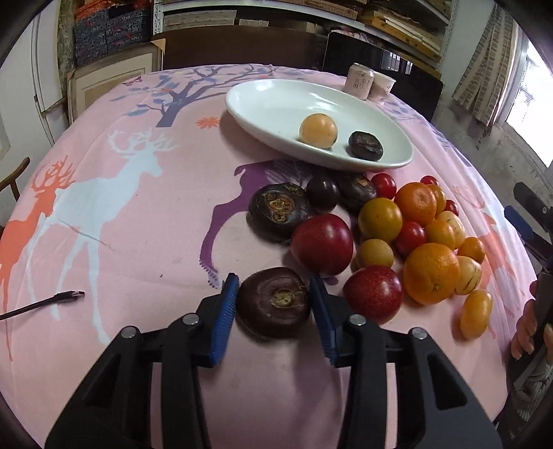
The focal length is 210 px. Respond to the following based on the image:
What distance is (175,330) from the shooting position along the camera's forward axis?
69mm

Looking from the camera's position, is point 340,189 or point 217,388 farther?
point 340,189

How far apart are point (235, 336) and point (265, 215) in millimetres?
79

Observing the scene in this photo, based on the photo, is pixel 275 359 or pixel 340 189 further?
pixel 340 189

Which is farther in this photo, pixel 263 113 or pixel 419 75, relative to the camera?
pixel 419 75

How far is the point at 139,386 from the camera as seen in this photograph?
0.151ft

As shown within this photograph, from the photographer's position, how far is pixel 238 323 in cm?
11.3

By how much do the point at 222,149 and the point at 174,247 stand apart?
0.121 metres

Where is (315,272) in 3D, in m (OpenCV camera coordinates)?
(0.025, 0.027, 0.124)

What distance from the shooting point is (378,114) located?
0.946ft

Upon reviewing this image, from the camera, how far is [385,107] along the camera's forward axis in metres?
0.433

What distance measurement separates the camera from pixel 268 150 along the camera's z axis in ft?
0.710

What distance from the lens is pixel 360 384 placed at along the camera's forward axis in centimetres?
4.5

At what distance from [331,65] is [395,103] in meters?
2.584

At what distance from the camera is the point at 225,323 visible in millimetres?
86

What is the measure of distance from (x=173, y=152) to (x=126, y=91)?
1.132ft

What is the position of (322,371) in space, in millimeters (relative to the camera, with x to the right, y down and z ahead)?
(28, 83, 100)

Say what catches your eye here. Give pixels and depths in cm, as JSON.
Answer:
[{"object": "dark purple round fruit", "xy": [274, 304], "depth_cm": 10.5}, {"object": "white oval plate", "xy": [270, 103], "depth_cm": 28.1}, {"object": "pink deer-print tablecloth", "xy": [138, 224], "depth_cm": 13.9}, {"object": "yellow fruit", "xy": [317, 130], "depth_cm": 19.4}, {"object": "small dark fruit", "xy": [365, 145], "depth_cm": 20.6}]
